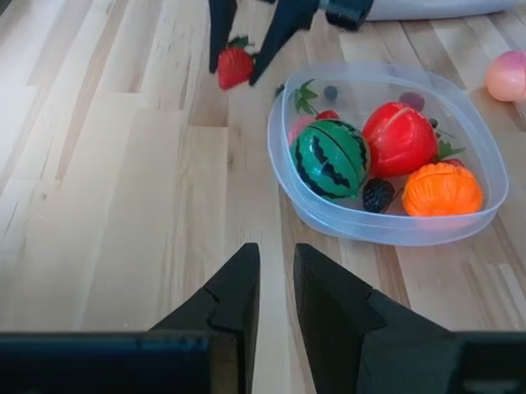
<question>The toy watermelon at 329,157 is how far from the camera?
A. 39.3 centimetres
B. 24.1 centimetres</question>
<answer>B</answer>
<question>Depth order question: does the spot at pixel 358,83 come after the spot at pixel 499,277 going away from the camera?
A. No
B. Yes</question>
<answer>B</answer>
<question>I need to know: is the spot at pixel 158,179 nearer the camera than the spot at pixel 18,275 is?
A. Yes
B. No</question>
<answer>B</answer>
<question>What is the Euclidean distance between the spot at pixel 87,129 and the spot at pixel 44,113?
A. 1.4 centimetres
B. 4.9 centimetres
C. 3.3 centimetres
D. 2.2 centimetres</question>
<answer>B</answer>
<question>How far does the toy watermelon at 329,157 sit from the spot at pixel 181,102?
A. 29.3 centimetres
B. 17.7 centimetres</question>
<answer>B</answer>
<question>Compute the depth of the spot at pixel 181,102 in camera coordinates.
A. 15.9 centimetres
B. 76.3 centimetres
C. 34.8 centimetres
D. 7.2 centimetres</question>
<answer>C</answer>
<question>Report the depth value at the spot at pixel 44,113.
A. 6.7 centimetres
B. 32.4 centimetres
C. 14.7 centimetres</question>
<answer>B</answer>
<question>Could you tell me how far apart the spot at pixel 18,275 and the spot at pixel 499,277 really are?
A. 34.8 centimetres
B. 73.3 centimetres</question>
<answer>A</answer>
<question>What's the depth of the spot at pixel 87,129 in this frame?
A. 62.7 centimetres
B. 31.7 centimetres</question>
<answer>B</answer>
